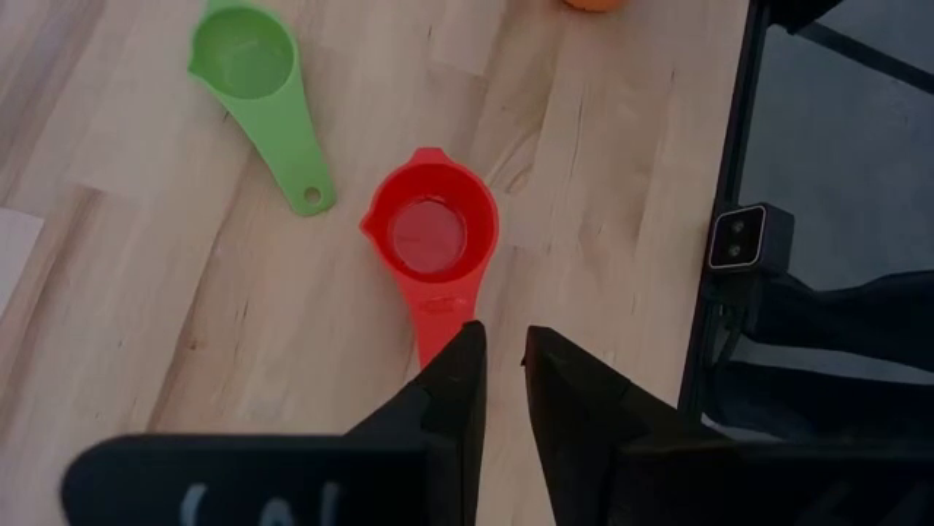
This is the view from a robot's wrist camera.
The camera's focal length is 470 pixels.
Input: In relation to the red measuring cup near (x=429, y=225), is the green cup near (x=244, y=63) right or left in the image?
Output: Left.
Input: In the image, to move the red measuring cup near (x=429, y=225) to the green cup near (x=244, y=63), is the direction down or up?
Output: Up.
